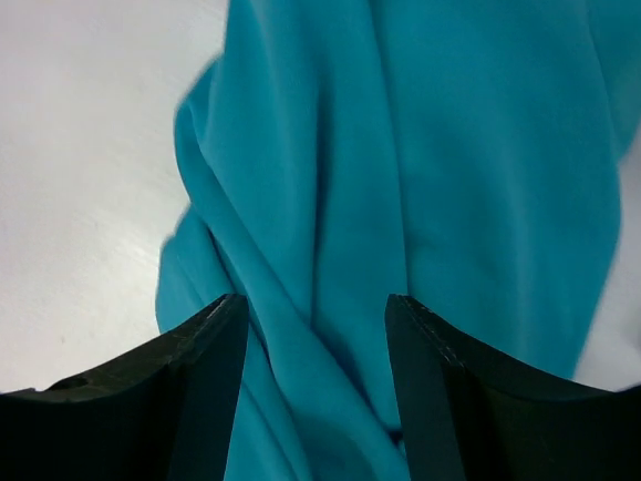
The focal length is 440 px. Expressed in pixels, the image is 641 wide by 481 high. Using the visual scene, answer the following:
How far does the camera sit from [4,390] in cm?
27.2

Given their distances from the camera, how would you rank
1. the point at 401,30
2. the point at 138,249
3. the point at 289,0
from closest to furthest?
the point at 289,0 → the point at 401,30 → the point at 138,249

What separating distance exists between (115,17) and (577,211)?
252mm

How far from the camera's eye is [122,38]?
0.230 metres

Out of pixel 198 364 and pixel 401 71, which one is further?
pixel 401 71

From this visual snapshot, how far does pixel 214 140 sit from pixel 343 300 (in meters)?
0.093

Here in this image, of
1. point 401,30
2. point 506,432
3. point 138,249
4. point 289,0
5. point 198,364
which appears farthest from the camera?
point 138,249

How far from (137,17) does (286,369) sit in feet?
0.643

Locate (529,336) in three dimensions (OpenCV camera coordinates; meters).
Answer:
(0.098, 0.045, 0.204)

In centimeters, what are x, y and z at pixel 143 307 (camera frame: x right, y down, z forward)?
(-10.2, 3.9, 24.9)

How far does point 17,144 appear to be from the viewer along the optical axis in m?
0.248

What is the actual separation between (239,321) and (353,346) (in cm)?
8.4

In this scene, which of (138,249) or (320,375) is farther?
(138,249)

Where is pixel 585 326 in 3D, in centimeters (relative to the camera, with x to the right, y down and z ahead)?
(12.8, 4.2, 21.0)

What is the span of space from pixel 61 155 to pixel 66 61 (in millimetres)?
52

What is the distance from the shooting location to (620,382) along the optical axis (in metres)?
0.212

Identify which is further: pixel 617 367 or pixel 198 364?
pixel 617 367

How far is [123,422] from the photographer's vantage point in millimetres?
59

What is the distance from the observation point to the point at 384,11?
186 mm

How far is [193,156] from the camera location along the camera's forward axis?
200 millimetres

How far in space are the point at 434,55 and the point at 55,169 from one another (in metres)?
0.213

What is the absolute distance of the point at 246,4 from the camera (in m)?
0.166

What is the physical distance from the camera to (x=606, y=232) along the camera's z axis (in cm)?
20.2
